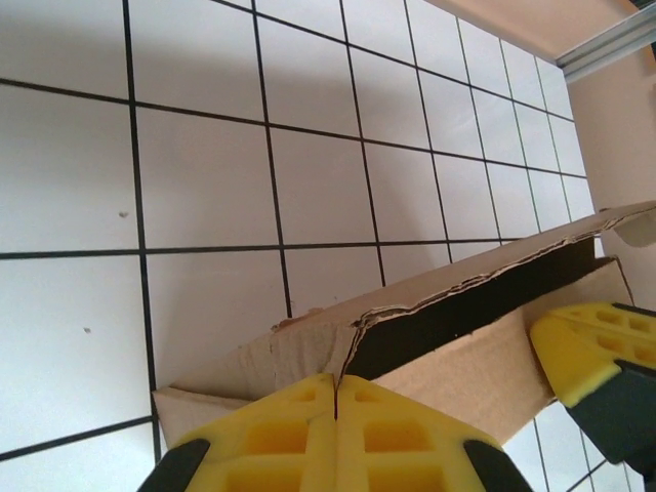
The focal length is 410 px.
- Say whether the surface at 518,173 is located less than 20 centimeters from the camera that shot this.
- No
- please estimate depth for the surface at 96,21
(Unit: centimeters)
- Around 26.2 centimeters
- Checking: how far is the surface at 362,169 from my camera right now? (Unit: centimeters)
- Around 37.5 centimeters
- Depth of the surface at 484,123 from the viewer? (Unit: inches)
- Around 20.2 inches
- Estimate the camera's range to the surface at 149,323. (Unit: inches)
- Around 9.7 inches
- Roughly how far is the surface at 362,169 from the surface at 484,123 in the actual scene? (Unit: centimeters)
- Around 23.4 centimeters
